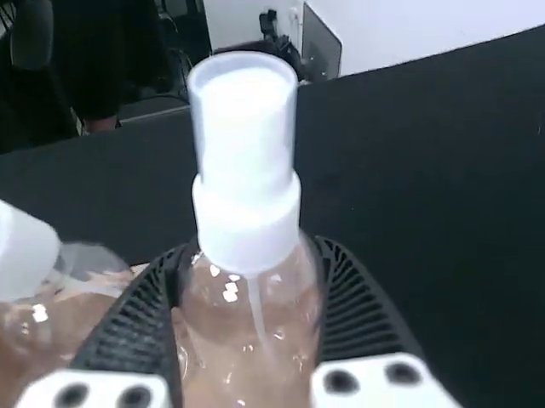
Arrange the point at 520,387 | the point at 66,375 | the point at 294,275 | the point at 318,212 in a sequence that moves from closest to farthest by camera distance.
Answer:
1. the point at 66,375
2. the point at 294,275
3. the point at 520,387
4. the point at 318,212

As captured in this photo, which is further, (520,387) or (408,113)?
(408,113)

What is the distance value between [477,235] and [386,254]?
0.172 ft

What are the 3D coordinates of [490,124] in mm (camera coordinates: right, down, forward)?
(153, -51, 267)

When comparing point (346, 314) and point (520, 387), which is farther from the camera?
point (520, 387)

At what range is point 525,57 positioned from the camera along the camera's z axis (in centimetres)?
30.2

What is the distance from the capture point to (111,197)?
0.258m

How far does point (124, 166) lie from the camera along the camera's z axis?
0.275 meters

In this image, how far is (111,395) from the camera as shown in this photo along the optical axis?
0.075 m

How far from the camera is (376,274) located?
21.0cm

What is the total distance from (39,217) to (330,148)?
198mm

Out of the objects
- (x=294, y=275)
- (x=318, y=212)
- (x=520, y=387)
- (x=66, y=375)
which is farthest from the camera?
(x=318, y=212)

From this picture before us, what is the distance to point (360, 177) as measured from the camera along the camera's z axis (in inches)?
9.89

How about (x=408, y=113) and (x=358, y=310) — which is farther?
(x=408, y=113)

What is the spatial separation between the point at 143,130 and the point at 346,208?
0.540 feet

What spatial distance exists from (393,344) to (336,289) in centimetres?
2.2

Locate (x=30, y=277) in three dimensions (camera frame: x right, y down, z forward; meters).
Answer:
(-0.066, 0.022, 0.108)

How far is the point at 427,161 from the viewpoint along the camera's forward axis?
9.98 inches

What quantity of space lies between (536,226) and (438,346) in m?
0.093

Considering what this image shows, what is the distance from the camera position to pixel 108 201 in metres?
0.257

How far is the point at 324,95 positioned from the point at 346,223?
0.118 m

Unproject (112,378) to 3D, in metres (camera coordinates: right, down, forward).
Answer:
(-0.031, 0.036, 0.078)

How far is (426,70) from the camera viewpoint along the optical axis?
30.7cm
